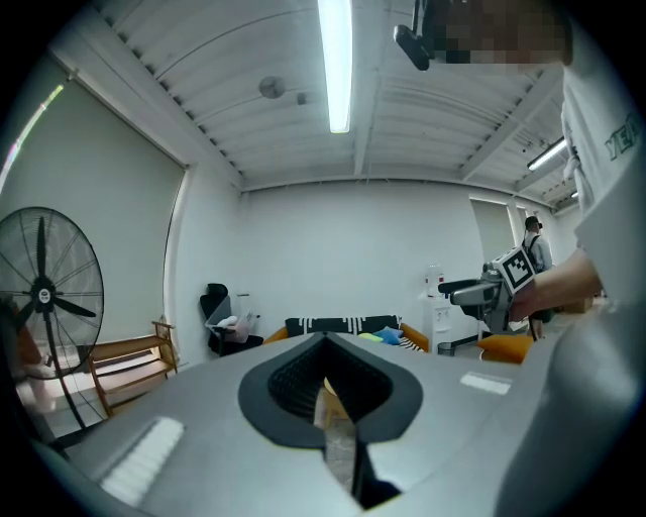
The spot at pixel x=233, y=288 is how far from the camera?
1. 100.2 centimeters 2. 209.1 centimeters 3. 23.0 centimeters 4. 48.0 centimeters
2.
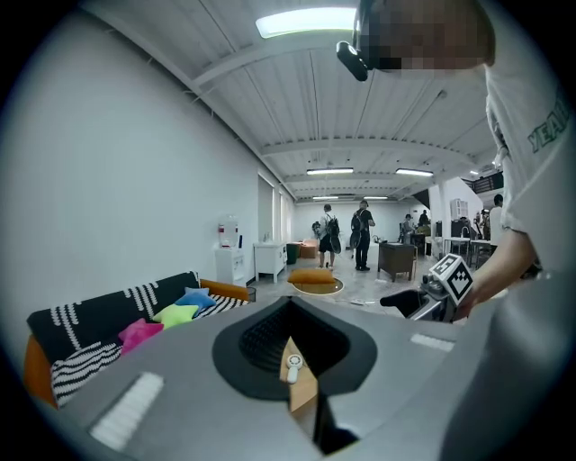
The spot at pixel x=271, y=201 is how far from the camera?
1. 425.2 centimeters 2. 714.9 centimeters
1.
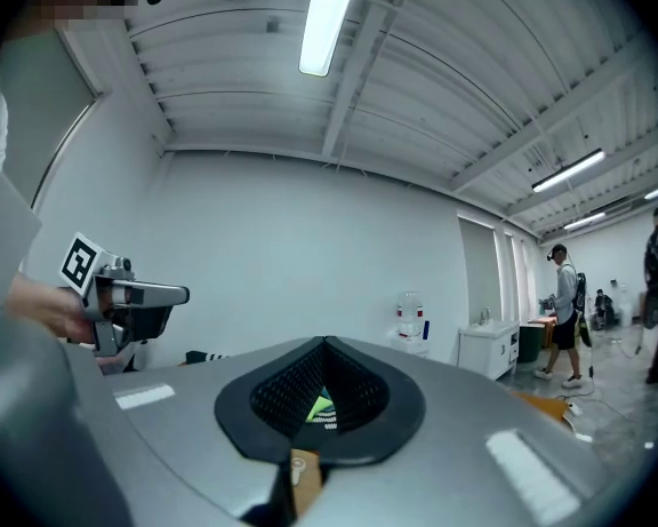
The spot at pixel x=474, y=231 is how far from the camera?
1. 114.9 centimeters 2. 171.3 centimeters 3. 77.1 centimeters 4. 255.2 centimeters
4.
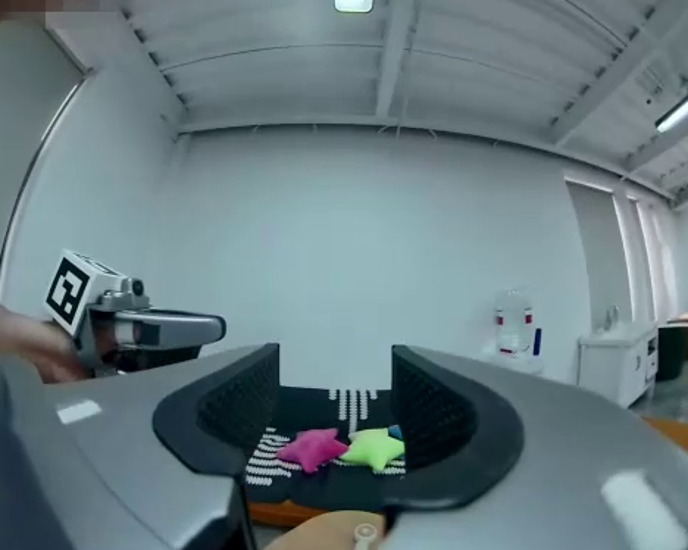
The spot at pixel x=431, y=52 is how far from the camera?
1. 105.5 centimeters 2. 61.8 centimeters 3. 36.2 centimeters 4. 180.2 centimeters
1.
